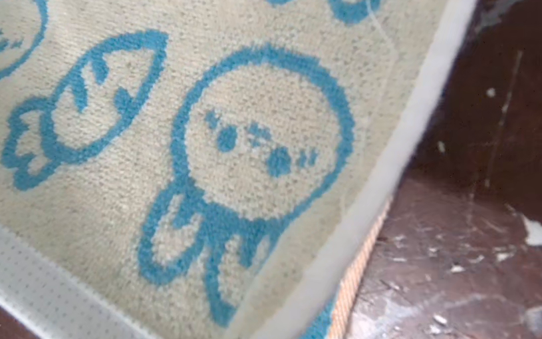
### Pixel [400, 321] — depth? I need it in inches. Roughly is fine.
6 in

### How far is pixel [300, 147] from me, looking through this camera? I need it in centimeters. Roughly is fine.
13 cm

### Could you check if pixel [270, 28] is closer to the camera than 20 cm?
yes

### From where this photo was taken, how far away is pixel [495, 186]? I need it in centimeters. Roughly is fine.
14 cm

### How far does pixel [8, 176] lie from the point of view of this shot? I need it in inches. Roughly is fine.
5 in

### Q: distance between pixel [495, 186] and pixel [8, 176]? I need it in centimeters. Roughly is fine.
14 cm

